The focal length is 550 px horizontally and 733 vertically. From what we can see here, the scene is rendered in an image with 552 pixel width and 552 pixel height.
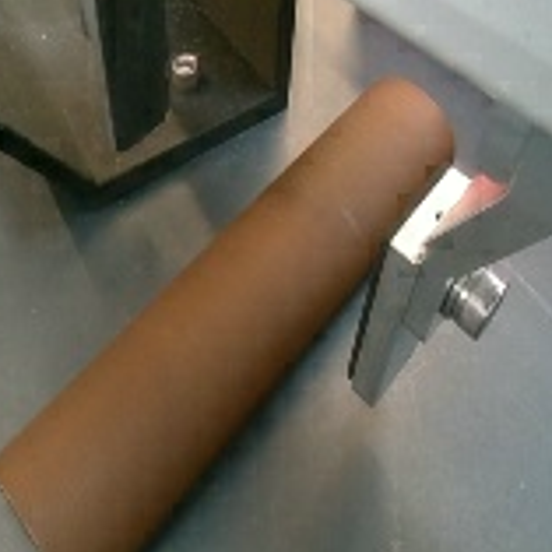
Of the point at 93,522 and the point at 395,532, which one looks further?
the point at 395,532

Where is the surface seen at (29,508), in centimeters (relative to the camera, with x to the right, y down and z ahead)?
(-5.0, 3.6, 10.5)

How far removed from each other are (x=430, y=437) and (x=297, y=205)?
5.9 cm

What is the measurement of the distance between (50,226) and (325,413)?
0.099 metres

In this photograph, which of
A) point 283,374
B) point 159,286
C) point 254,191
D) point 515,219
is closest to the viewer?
point 515,219

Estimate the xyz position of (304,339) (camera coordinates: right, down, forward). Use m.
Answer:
(0.007, 0.013, 0.146)

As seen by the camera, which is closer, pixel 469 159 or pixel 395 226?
pixel 395 226

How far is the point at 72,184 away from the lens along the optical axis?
169 millimetres

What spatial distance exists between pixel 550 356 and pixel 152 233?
12.2 centimetres

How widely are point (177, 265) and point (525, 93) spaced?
0.389ft

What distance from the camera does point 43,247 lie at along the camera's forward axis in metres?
0.170

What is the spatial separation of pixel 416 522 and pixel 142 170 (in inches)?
4.63

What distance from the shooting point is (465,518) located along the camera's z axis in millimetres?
137

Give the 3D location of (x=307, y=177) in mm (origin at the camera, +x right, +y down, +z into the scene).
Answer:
(9, -21, 160)

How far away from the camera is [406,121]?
0.175 m

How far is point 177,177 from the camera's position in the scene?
0.190 meters

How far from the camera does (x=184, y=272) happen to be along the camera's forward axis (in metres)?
0.145

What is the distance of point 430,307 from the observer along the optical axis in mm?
113

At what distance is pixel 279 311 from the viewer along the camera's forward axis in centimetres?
14.0

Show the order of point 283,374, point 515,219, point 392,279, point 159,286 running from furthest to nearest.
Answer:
1. point 159,286
2. point 283,374
3. point 392,279
4. point 515,219

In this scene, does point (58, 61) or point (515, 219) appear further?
point (58, 61)

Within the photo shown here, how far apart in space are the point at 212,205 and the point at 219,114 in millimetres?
29

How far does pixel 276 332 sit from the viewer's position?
0.454 ft
